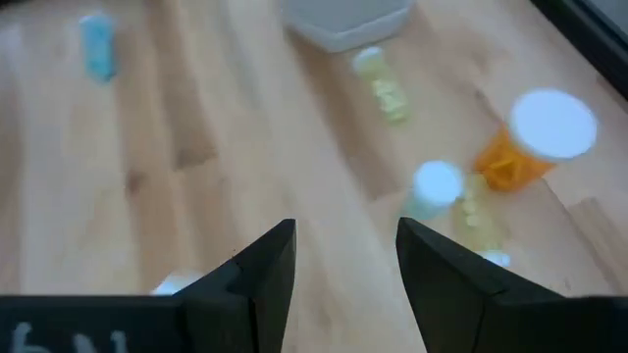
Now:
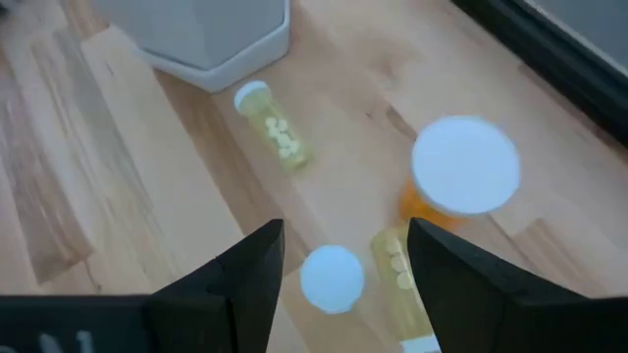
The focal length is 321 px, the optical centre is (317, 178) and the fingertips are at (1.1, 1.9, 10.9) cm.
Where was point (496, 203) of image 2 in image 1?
[575, 152]
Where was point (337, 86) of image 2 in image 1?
[436, 66]
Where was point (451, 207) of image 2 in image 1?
[539, 150]
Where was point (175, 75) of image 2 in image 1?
[303, 34]
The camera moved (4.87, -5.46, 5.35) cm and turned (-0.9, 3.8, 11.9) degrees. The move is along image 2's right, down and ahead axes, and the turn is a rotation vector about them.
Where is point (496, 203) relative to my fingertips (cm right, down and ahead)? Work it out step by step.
In image 1: (575, 152)
Lens distortion: small
With the camera's turn undone = (575, 152) rotated by (0.9, -3.8, -11.9) degrees = (532, 100)
Disparity in y = 100 - 203 = -103 px
Pixels from centre = 100 - 178 = -78 px
Depth = (focal length * move down - pixels from centre * move ahead) / disparity = (321 * (-5.46) - (-78) * 5.35) / (-103) = (-1752.66 - (-417.3)) / (-103) = -1335.36 / (-103) = 13.0 cm
Right of the camera = (x - centre x) * depth / focal length = (496 - 317) * 13.0 / 321 = 7.2 cm
Down from the camera = (y - centre y) * depth / focal length = (203 - 178) * 13.0 / 321 = 1.0 cm
Offset = (right, down, depth) - fingertips = (7.2, 1.0, 13.0) - (1.1, 1.9, 10.9) = (6.1, -0.9, 2.1) cm
Would the fingertips close on that exact spot? no
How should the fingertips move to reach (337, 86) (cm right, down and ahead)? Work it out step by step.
In image 1: (436, 66)
Lens distortion: small
With the camera's turn undone = (436, 66) rotated by (0.9, -3.8, -11.9) degrees = (388, 43)
Disparity in x = 388 - 337 = 51 px
Pixels from centre = 388 - 317 = 71 px
Depth = (focal length * move right - pixels from centre * move ahead) / disparity = (321 * 4.87 - 71 * 5.35) / 51 = (1563.27 - 379.85) / 51 = 1183.42 / 51 = 23.2 cm
Right of the camera = (x - centre x) * depth / focal length = (337 - 317) * 23.2 / 321 = 1.4 cm
Down from the camera = (y - centre y) * depth / focal length = (86 - 178) * 23.2 / 321 = -6.6 cm
Offset = (right, down, depth) - fingertips = (1.4, -6.6, 23.2) - (1.1, 1.9, 10.9) = (0.3, -8.5, 12.3) cm
Would the fingertips close on that exact spot? no
